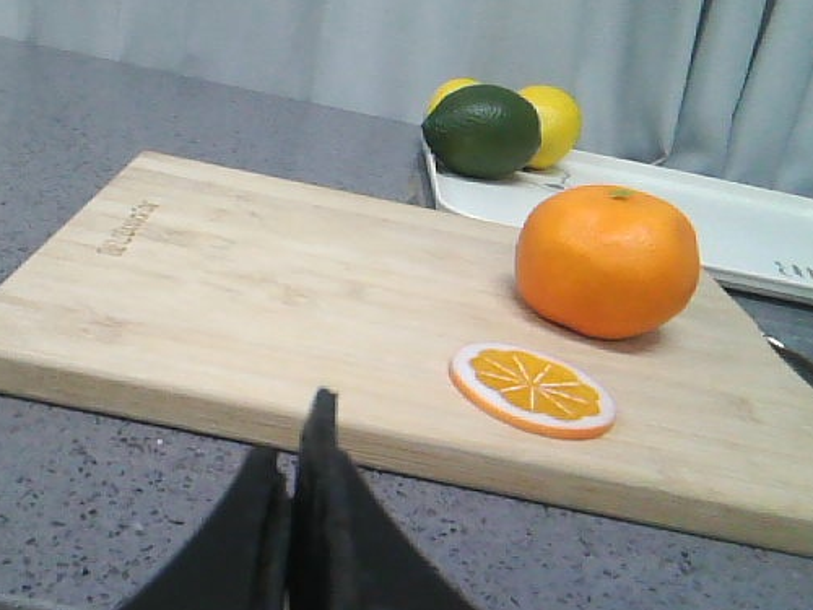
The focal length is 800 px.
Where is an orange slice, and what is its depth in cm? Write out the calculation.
Location: (522, 386)
Opposite edges: (450, 364), (613, 418)
Size in the image = √((613 − 450)² + (418 − 364)²) = 172 px
Physical size ≈ 5.7 cm
Depth = focal length × physical size / size in the image = 800 × 5.7 / 172 = 26.5 cm
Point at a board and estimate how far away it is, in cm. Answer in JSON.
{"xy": [208, 295], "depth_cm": 30.9}
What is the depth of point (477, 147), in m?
0.571
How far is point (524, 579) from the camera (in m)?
0.223
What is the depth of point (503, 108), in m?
0.567
